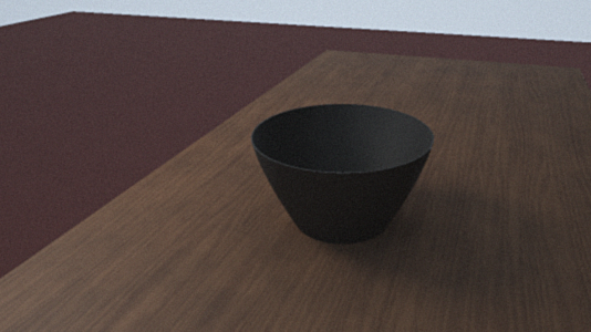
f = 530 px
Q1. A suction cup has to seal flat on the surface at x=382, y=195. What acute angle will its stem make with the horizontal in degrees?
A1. 21

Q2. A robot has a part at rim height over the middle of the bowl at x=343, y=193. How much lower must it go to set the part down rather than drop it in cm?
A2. 9

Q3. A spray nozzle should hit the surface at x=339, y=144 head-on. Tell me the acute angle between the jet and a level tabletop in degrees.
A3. 23

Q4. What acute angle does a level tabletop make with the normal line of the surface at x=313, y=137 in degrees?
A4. 21

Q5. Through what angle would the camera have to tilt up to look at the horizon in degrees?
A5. 25

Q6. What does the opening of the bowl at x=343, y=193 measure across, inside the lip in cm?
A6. 17

